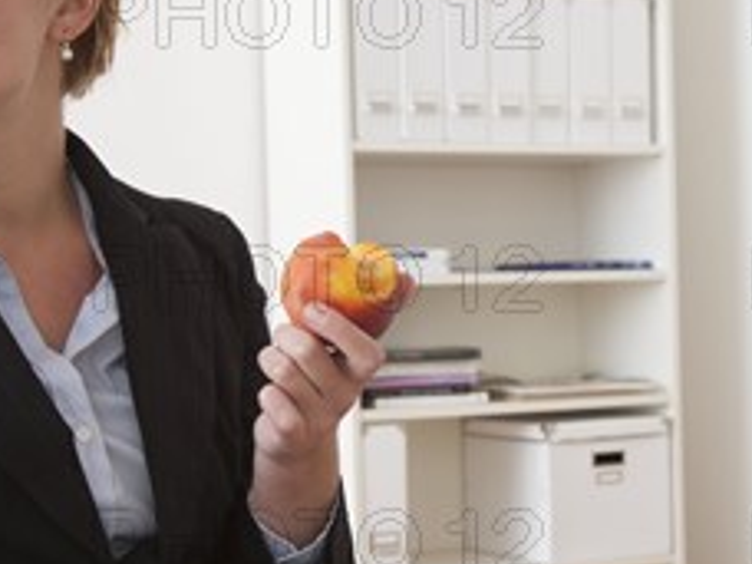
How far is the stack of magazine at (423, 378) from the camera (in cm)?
346.3
